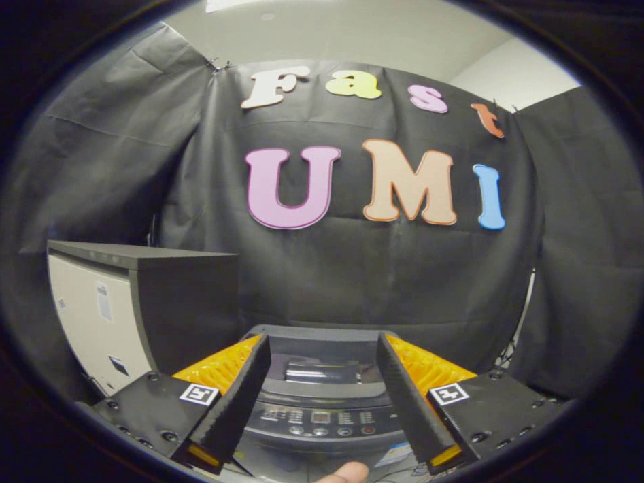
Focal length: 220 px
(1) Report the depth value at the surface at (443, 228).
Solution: 25.9 inches
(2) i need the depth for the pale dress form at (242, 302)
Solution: I don't see any pale dress form in this image.
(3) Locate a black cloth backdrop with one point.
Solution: (366, 271)
